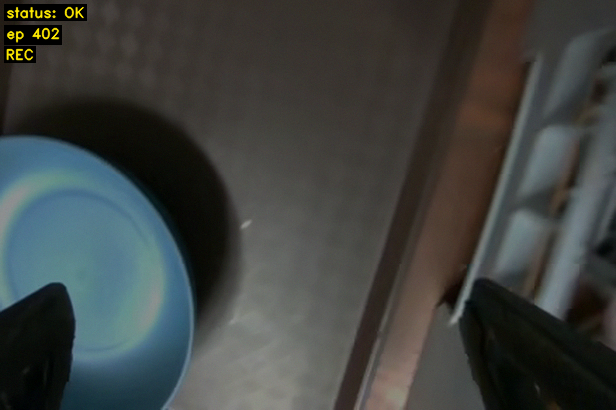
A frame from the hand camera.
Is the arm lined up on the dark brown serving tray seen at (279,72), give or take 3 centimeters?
Yes.
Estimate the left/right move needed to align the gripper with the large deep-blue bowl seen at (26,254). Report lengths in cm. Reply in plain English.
The lateral shift required before the jaws line up with the large deep-blue bowl seen at (26,254) is 16.8 centimeters to the left.
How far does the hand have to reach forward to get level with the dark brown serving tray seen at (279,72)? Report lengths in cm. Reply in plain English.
Along the gripper's pointing direction, the dark brown serving tray seen at (279,72) lies ahead of the fingertips by 20.5 centimeters.
